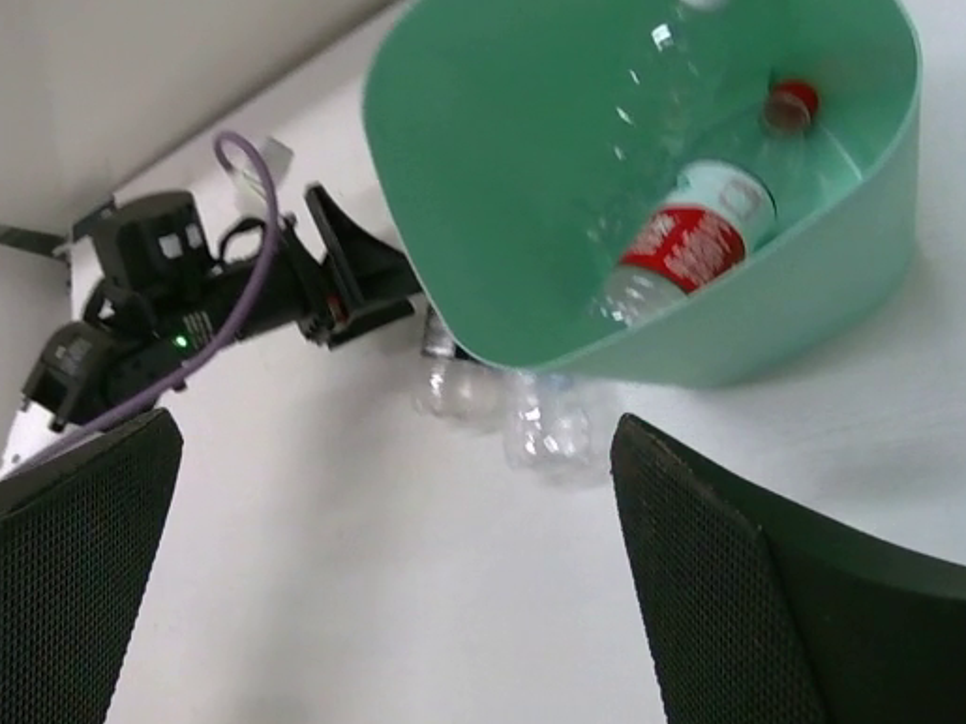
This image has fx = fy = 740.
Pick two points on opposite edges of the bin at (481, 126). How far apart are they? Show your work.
Actual span ≈ 23.6 cm
Opposite edges: (366, 134), (918, 134)
Span in pixels = 918 - 366 = 552 px
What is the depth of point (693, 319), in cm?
28.4
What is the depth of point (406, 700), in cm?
61.8
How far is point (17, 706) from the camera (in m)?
0.093
